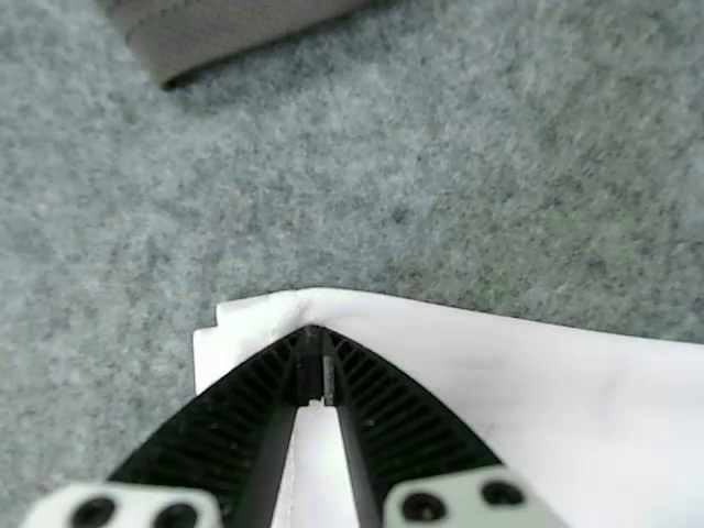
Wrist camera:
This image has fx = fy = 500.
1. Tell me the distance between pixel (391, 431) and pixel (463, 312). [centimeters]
4.2 centimeters.
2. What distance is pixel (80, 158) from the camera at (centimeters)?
11.3 centimeters.
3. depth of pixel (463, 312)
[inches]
4.7 inches.
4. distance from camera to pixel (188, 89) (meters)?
0.110 meters.
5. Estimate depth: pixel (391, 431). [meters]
0.088 meters.
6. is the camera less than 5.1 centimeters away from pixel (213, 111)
No.
